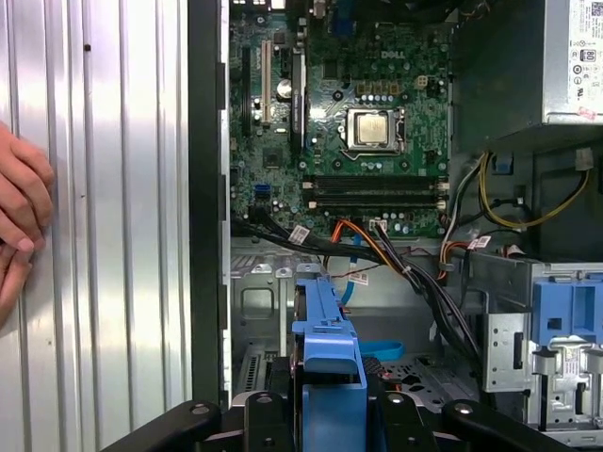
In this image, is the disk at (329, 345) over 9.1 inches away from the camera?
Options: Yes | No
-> No
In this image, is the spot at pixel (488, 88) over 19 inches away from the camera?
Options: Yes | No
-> No
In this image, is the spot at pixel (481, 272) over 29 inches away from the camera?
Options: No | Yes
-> No
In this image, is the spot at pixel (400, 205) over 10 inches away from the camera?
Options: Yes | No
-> Yes
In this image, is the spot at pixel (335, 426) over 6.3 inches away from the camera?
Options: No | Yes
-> No
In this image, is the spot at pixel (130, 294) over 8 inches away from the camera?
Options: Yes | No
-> Yes
